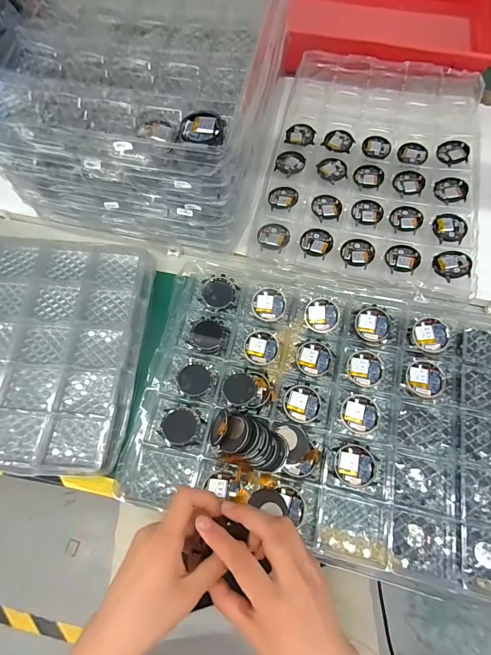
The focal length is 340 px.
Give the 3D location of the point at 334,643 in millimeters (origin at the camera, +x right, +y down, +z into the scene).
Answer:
(67, 241, 255)

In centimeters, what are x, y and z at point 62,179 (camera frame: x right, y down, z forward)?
(-22.9, -18.4, 42.8)

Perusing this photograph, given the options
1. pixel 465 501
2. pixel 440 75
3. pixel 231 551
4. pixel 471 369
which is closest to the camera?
pixel 231 551

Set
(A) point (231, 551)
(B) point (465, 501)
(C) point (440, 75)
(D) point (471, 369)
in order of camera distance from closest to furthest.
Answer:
(A) point (231, 551)
(B) point (465, 501)
(D) point (471, 369)
(C) point (440, 75)

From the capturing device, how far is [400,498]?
36.6 centimetres

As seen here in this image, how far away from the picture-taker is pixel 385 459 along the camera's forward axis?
0.39 m

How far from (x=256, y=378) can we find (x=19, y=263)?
0.38 meters

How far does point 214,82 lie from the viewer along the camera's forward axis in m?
0.40

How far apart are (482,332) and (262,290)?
0.28 m

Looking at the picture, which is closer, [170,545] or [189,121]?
[170,545]

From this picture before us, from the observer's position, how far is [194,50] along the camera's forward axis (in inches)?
16.20

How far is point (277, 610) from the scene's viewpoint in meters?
0.24

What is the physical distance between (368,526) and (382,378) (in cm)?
16.5

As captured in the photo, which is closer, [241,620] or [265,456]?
[241,620]

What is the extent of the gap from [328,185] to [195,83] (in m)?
0.23

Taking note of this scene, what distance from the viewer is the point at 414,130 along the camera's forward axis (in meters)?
0.56

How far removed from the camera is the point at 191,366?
16.36 inches

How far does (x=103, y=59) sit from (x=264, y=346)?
39.2cm

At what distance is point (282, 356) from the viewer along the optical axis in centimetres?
43.2

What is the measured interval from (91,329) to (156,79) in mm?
312

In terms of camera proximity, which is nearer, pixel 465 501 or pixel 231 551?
pixel 231 551

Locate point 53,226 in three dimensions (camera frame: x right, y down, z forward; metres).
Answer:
(-0.291, -0.152, 0.518)

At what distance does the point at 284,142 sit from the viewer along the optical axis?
0.55 metres
